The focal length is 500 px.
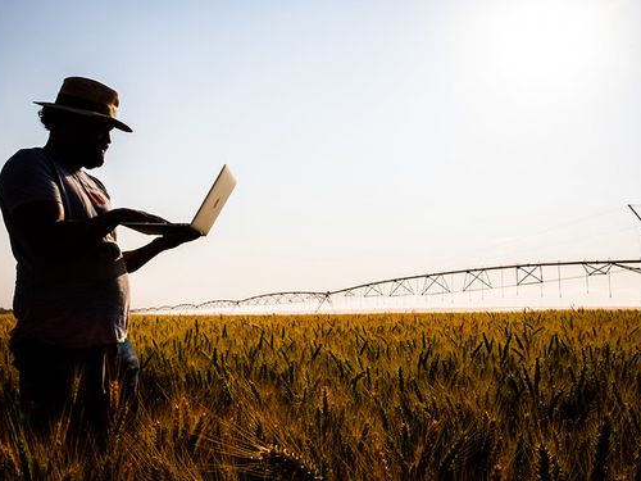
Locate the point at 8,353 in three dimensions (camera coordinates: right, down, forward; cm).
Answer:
(-270, 98, 443)

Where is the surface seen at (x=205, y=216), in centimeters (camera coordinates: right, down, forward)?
(-52, -11, 231)

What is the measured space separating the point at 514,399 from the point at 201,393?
1.63 metres

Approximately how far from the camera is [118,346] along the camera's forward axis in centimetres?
267

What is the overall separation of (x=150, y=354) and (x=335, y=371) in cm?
158

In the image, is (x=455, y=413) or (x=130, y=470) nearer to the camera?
(x=130, y=470)

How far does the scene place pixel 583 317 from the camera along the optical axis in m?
8.03

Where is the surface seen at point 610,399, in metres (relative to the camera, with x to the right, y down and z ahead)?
(1.34, 0.73, 2.24)

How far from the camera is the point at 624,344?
12.8ft

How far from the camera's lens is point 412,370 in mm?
3027

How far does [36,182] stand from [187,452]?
1379 mm

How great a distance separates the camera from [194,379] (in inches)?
122

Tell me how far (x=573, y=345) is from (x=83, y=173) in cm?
374

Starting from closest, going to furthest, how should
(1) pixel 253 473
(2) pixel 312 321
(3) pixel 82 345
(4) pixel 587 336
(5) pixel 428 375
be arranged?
1. (1) pixel 253 473
2. (3) pixel 82 345
3. (5) pixel 428 375
4. (4) pixel 587 336
5. (2) pixel 312 321

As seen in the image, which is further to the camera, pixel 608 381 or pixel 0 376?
pixel 0 376

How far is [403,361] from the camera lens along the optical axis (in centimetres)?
341

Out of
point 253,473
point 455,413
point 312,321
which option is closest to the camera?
point 253,473

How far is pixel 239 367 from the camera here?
3289 millimetres

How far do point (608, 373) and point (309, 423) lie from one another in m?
1.80

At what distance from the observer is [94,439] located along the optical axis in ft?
6.31

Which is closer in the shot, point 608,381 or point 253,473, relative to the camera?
point 253,473

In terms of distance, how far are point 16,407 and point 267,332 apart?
340 cm

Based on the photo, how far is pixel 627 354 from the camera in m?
3.37
